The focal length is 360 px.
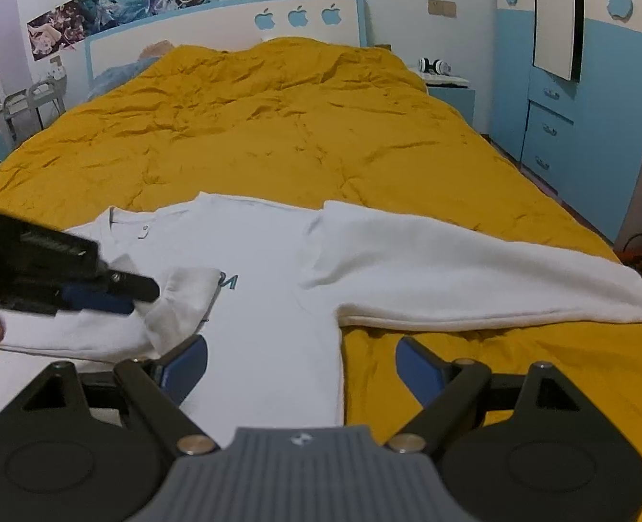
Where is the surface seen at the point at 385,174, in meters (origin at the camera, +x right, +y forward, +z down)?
(0.097, 0.527, -0.130)

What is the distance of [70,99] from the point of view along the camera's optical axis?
5.410 feet

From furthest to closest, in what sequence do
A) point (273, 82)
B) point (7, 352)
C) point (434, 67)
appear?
point (434, 67) > point (273, 82) > point (7, 352)

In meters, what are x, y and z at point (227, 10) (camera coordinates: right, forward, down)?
(-0.457, 1.448, -1.263)

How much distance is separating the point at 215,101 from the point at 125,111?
36.5 centimetres

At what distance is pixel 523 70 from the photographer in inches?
54.86

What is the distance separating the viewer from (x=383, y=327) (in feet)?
0.923

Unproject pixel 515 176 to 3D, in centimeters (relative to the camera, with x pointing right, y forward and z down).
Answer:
(33.9, 54.7, -14.5)

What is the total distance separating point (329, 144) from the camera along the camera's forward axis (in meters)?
0.654

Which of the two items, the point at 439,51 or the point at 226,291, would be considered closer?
the point at 226,291

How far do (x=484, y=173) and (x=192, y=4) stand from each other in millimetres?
1756

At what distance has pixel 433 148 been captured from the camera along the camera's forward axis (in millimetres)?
625

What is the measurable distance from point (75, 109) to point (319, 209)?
1279 mm

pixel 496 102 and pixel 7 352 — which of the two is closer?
pixel 7 352

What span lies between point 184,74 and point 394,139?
3.428 ft

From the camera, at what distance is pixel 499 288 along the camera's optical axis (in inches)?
11.79

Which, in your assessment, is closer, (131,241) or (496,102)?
(131,241)

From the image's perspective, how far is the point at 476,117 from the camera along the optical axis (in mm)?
1862

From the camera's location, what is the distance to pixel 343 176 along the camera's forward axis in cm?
53.4

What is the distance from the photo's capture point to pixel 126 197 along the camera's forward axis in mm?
556

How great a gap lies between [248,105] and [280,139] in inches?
13.66

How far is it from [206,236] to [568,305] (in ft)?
1.316

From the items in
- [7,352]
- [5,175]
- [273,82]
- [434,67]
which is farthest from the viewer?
[434,67]
